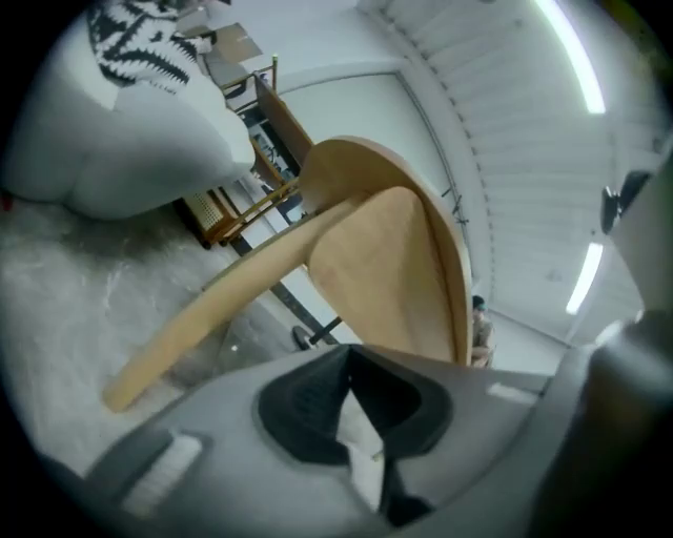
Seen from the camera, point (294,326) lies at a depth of 90.8cm.
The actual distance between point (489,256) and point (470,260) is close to 37.5cm.
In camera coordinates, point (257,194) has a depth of 99.0cm.
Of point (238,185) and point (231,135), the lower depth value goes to point (231,135).
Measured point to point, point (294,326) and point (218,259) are 56.9cm apart.
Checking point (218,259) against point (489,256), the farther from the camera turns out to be point (489,256).
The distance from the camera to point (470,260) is 241.9cm.
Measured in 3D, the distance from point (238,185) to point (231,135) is 68.9cm.
